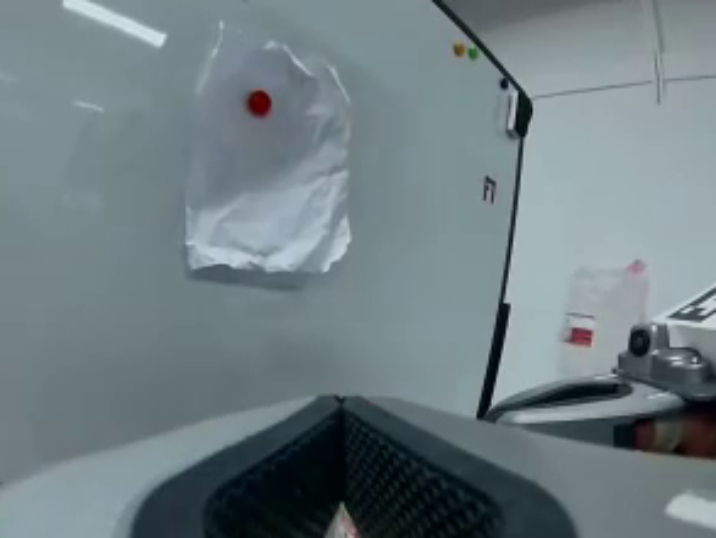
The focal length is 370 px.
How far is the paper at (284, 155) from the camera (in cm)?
48.3
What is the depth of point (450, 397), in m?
0.731
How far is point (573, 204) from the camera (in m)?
1.387
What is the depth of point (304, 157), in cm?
48.2
